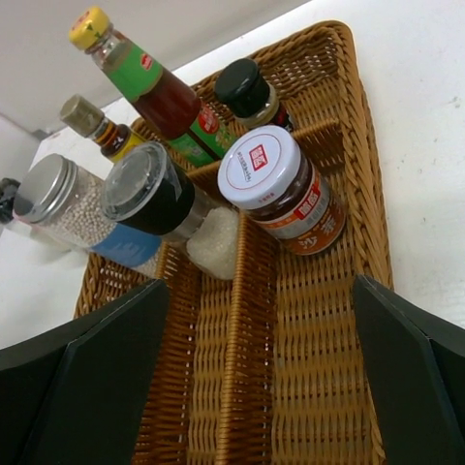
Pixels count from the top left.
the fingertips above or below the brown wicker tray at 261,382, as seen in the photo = above
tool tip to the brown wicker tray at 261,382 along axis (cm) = 1.5
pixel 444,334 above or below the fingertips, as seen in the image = below
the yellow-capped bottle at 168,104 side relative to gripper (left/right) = left
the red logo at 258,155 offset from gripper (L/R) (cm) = left: 0.3
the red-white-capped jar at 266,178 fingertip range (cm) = 11.0
